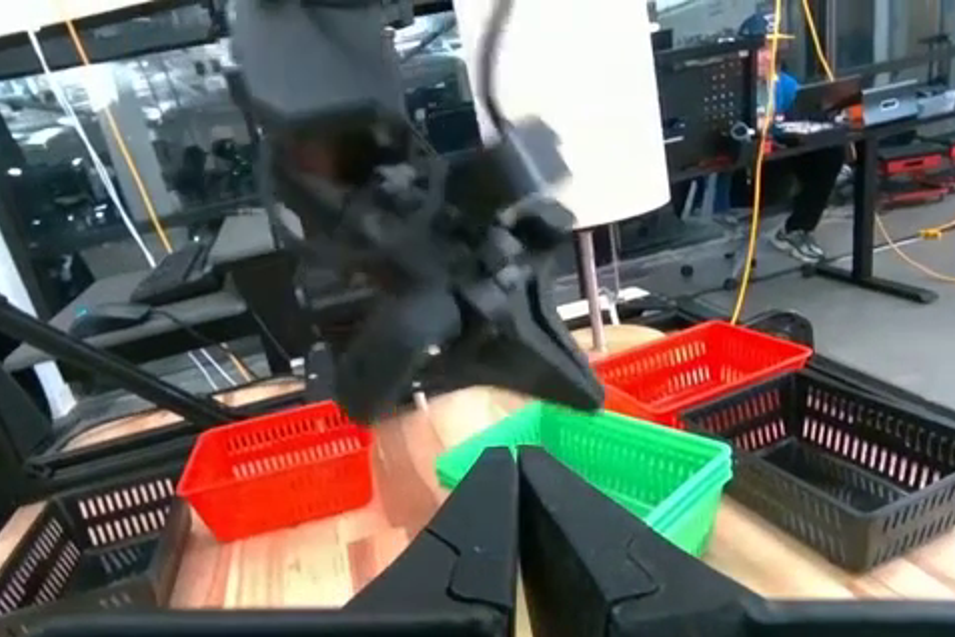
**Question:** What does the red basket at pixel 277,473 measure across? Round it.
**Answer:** 15 centimetres

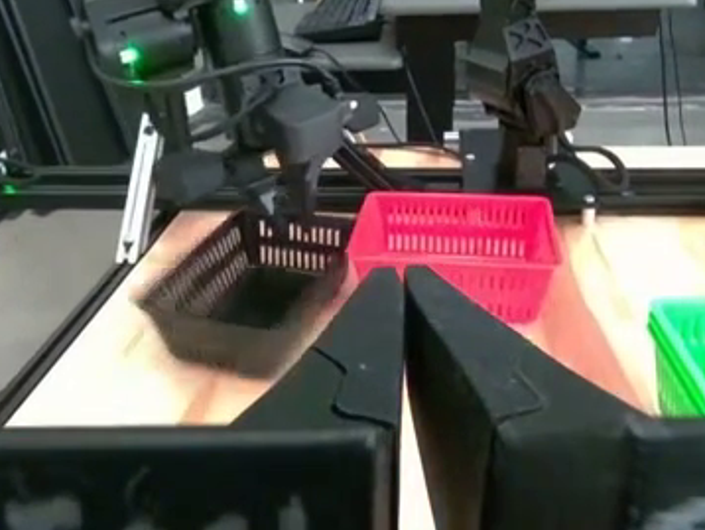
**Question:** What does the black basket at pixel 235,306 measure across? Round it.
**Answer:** 16 centimetres

